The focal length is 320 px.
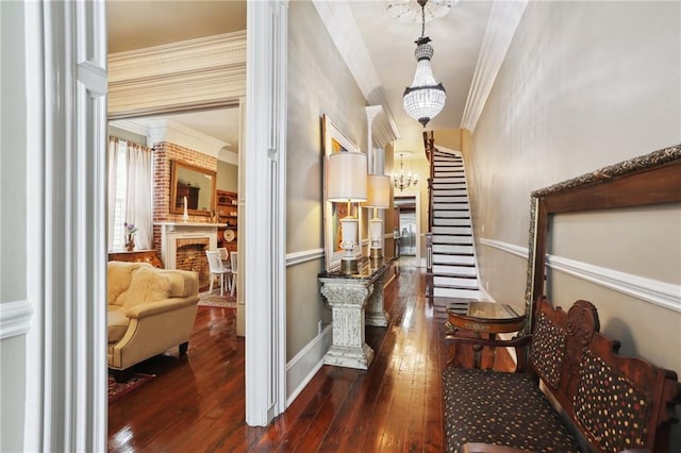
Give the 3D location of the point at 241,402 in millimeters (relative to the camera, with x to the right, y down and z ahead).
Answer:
(-707, 1251, 2309)

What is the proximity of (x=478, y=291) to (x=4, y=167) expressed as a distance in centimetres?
571

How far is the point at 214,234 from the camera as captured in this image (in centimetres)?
749

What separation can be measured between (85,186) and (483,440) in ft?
5.05

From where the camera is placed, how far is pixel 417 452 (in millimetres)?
1773

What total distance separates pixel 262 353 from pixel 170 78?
366 centimetres

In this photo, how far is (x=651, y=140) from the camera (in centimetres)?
113

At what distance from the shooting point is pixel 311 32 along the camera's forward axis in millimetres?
2766

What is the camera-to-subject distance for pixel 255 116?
2039 millimetres

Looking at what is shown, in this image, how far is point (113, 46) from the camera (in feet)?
12.3

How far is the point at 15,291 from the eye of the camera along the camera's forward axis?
747 millimetres

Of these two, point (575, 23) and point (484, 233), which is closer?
point (575, 23)

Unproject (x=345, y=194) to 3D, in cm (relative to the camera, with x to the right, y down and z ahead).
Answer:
(4, -29, 288)

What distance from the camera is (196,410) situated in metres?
2.20

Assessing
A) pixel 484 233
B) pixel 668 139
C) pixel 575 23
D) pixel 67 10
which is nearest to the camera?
pixel 67 10

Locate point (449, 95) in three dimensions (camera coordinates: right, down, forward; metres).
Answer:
(1.80, -2.17, 5.38)

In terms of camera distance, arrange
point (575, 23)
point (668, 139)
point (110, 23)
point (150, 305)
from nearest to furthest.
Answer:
point (668, 139), point (575, 23), point (150, 305), point (110, 23)

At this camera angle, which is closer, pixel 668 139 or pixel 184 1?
pixel 668 139

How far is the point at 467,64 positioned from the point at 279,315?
4.02 m

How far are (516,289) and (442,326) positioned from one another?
1.28 meters

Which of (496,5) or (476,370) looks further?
(496,5)

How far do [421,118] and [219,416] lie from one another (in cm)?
310

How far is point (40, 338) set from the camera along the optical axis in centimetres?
77
